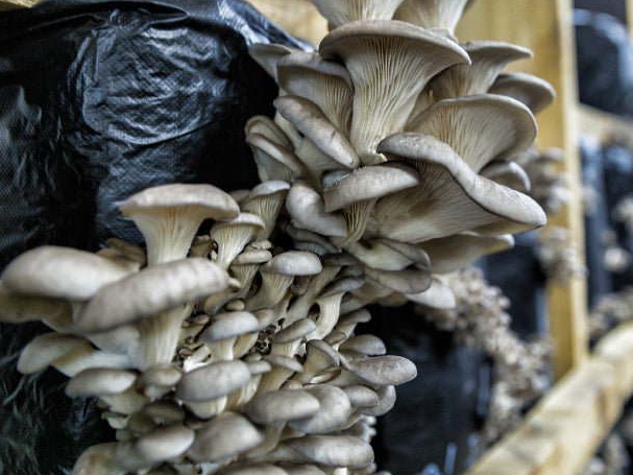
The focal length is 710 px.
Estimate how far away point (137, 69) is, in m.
0.333
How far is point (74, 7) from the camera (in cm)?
32.6
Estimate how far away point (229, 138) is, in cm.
37.3
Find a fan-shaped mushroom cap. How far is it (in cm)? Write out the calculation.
Location: (446, 197)
Opposite edges: (385, 197), (545, 217)
Size in the image = √((545 - 385)² + (217 - 197)²) = 161 px
Actual size ≈ 7.6 cm
Distance from the camera = focal length × actual size / size in the image = 710 × 7.6 / 161 = 33.5 cm
